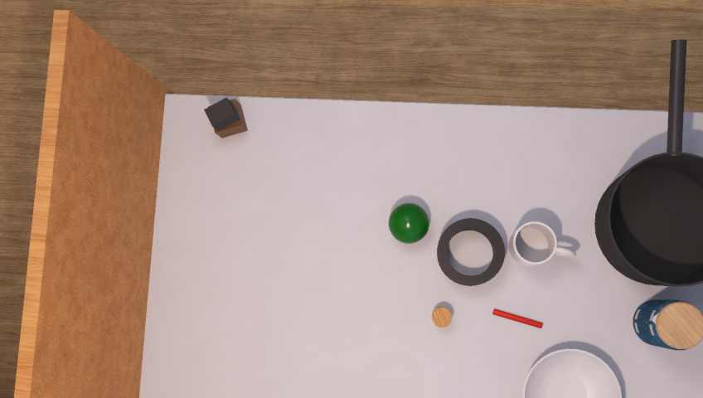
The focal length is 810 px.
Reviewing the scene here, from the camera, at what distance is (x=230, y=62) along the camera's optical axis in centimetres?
235.6

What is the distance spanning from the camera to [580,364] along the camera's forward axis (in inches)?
50.59

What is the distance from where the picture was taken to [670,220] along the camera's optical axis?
4.299 feet

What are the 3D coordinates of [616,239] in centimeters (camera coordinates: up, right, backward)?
(-6.5, 42.8, -131.5)

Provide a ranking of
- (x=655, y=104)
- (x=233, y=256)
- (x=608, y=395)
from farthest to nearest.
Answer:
(x=655, y=104) > (x=233, y=256) > (x=608, y=395)

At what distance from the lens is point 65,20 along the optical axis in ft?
3.408

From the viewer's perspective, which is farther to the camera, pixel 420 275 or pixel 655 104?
pixel 655 104

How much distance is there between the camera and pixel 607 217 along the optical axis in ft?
3.994

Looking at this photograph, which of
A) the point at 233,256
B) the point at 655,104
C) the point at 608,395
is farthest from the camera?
the point at 655,104

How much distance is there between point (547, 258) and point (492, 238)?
0.301 ft

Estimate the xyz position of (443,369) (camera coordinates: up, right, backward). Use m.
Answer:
(-0.277, 0.150, -1.320)

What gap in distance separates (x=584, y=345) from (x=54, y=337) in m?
0.801

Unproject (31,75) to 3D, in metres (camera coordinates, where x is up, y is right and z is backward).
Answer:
(0.365, -0.950, -2.410)

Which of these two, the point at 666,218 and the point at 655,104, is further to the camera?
the point at 655,104

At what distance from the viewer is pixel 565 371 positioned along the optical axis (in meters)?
1.297

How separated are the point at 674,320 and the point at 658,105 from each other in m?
1.208

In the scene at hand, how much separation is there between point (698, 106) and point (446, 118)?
1160 millimetres

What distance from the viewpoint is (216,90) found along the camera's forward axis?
235.0 cm

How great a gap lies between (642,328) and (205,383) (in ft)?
2.315

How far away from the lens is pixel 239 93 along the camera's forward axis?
2.342m

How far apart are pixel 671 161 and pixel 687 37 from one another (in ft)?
3.714

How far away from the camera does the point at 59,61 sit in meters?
1.033
